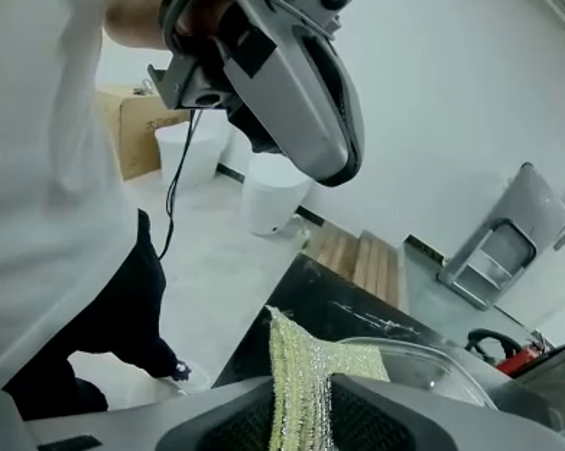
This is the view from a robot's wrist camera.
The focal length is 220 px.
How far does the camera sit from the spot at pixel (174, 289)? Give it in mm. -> approximately 1117 mm
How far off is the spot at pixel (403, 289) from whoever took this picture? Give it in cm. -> approximately 129.3 cm
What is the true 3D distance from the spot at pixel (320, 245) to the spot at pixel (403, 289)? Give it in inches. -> approximately 27.2 in
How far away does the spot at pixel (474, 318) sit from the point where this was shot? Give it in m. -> approximately 1.233 m
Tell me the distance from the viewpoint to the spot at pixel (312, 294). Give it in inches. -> approximately 7.1 in
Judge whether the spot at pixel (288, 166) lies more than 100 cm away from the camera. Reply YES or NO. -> YES
